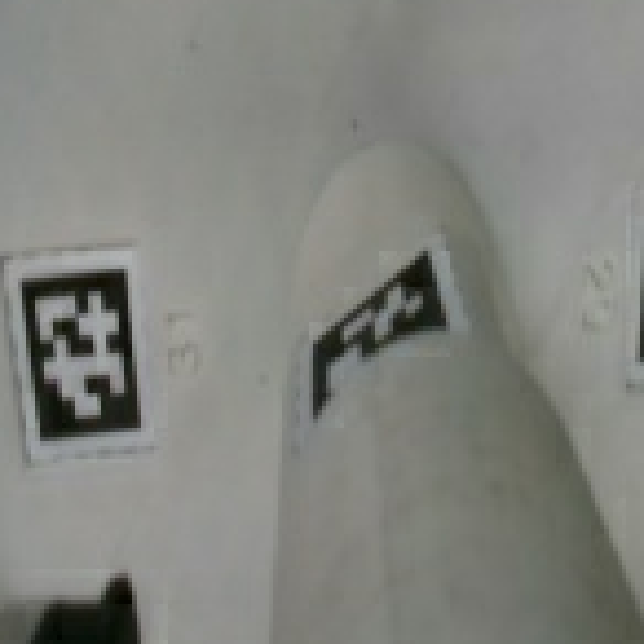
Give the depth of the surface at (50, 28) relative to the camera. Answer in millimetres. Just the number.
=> 130
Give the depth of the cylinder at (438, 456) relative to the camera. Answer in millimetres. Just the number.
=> 68
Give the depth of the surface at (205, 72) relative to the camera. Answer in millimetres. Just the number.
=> 132
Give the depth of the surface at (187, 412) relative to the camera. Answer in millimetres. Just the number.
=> 147
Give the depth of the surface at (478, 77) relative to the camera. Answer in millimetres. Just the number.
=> 132
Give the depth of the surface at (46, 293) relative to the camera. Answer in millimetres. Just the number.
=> 141
